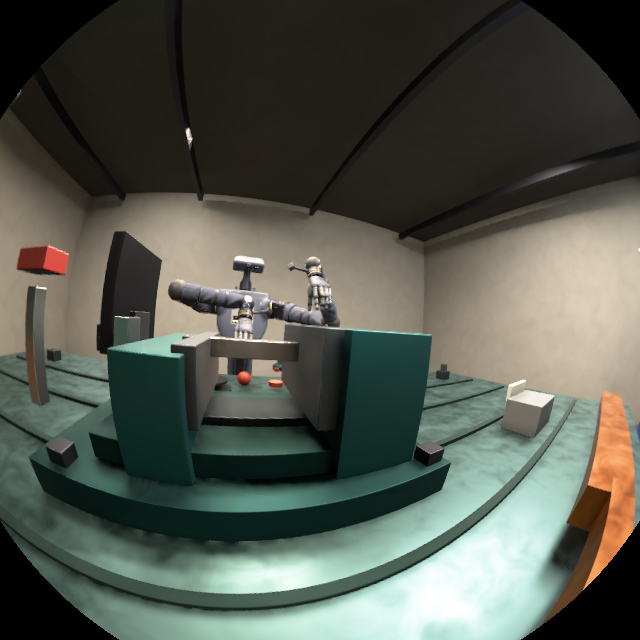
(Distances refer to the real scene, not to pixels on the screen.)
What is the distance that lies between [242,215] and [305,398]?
14.686 feet

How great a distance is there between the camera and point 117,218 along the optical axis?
302.1 centimetres

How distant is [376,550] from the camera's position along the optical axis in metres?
0.16

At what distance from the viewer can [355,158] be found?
238.5cm

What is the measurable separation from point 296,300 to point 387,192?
264.4cm

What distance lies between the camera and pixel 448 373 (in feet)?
3.79

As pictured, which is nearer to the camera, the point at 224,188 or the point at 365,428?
the point at 365,428

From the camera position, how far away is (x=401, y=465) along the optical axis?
0.28 m

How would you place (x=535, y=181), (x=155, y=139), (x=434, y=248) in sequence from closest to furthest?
(x=535, y=181)
(x=155, y=139)
(x=434, y=248)

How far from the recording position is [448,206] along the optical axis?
11.477 ft

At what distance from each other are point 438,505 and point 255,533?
0.26 meters

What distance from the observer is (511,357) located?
3.00 metres

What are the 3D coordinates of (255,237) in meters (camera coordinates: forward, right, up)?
(4.043, -1.234, 1.578)

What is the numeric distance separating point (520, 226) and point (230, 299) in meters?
4.76

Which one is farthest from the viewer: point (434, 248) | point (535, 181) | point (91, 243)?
point (434, 248)

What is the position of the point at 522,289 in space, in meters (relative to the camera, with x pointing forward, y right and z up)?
(2.856, 3.556, 0.536)

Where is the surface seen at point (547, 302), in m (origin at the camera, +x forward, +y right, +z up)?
(2.372, 3.703, 0.285)

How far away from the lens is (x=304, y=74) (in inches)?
51.04

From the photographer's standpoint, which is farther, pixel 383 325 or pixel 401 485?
pixel 383 325

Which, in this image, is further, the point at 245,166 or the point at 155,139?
the point at 245,166

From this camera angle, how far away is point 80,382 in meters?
0.44

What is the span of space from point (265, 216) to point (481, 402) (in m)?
4.48

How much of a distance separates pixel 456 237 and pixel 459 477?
5449mm
